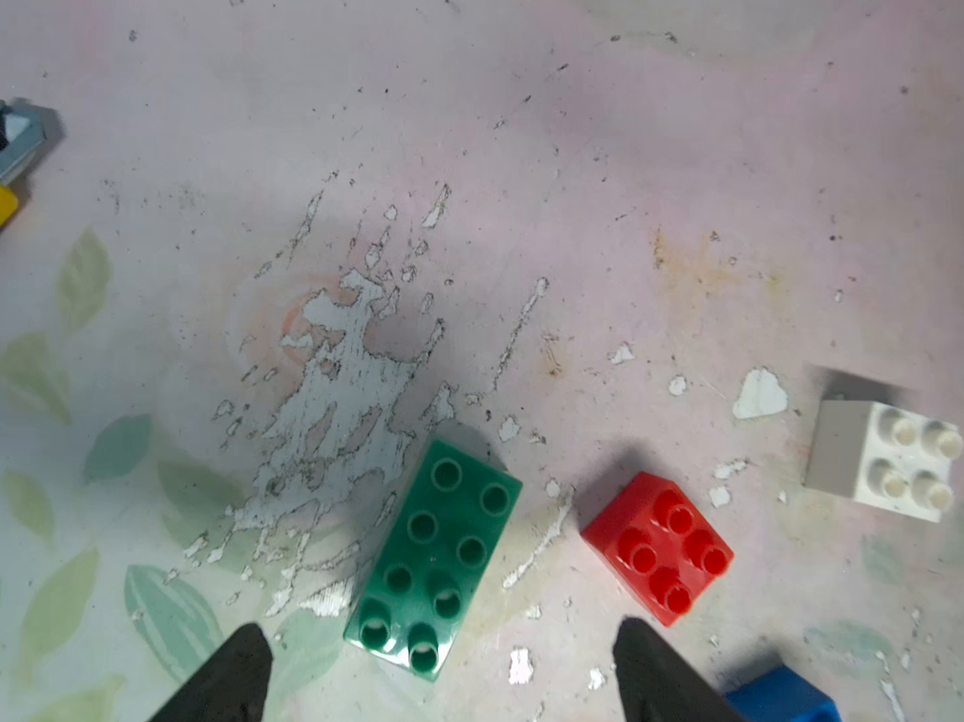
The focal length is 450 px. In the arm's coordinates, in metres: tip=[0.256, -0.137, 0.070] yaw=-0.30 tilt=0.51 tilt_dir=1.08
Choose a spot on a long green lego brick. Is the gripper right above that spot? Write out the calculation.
Long green lego brick: at (432, 557)
Spot straight below the gripper: (428, 557)
Gap right in the picture ≈ 0.001 m
Gap up in the picture ≈ -0.001 m
Picture right, in the arm's axes = (cos(yaw), sin(yaw)) = (cos(-0.30), sin(-0.30)) = (0.955, -0.296)
Picture up, in the arm's axes = (-sin(yaw), cos(yaw)) = (0.296, 0.955)
Move = gap right × picture right + gap up × picture up = 0.001 × (0.955, -0.296) + (-0.001) × (0.296, 0.955) = (0.001, -0.001) m
New position = tip + move = (0.256, -0.137) + (0.001, -0.001) = (0.257, -0.138) m
Distance to move = √(0.001² + (-0.001)²) = 0.001 m
Lined up (within 0.02 m)? 0.001 < 0.02, so yes
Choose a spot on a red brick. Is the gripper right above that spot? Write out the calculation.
Red brick: at (657, 546)
Spot straight below the gripper: (428, 557)
Gap right in the picture ≈ 0.071 m
Gap up in the picture ≈ 0.000 m
Picture right, in the arm's axes = (cos(yaw), sin(yaw)) = (cos(-0.30), sin(-0.30)) = (0.955, -0.296)
Picture up, in the arm's axes = (-sin(yaw), cos(yaw)) = (0.296, 0.955)
Move = gap right × picture right + gap up × picture up = 0.071 × (0.955, -0.296) + 0.000 × (0.296, 0.955) = (0.068, -0.021) m
New position = tip + move = (0.256, -0.137) + (0.068, -0.021) = (0.324, -0.158) m
Distance to move = √(0.068² + (-0.021)²) = 0.071 m
Lined up (within 0.02 m)? 0.071 ≥ 0.02, so no
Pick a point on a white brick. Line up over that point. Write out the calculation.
White brick: at (881, 460)
Spot straight below the gripper: (428, 557)
Gap right in the picture ≈ 0.148 m
Gap up in the picture ≈ 0.024 m
Picture right, in the arm's axes = (cos(yaw), sin(yaw)) = (cos(-0.30), sin(-0.30)) = (0.955, -0.296)
Picture up, in the arm's axes = (-sin(yaw), cos(yaw)) = (0.296, 0.955)
Move = gap right × picture right + gap up × picture up = 0.148 × (0.955, -0.296) + 0.024 × (0.296, 0.955) = (0.148, -0.021) m
New position = tip + move = (0.256, -0.137) + (0.148, -0.021) = (0.404, -0.158) m
Distance to move = √(0.148² + (-0.021)²) = 0.149 m
Lined up to begin with (within 0.02 m)? 0.149 ≥ 0.02, so no
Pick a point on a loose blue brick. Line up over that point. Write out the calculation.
Loose blue brick: at (784, 708)
Spot straight below the gripper: (428, 557)
Gap right in the picture ≈ 0.118 m
Gap up in the picture ≈ -0.053 m
Picture right, in the arm's axes = (cos(yaw), sin(yaw)) = (cos(-0.30), sin(-0.30)) = (0.955, -0.296)
Picture up, in the arm's axes = (-sin(yaw), cos(yaw)) = (0.296, 0.955)
Move = gap right × picture right + gap up × picture up = 0.118 × (0.955, -0.296) + (-0.053) × (0.296, 0.955) = (0.097, -0.086) m
New position = tip + move = (0.256, -0.137) + (0.097, -0.086) = (0.353, -0.223) m
Distance to move = √(0.097² + (-0.086)²) = 0.130 m
Lined up to begin with (within 0.02 m)? 0.130 ≥ 0.02, so no
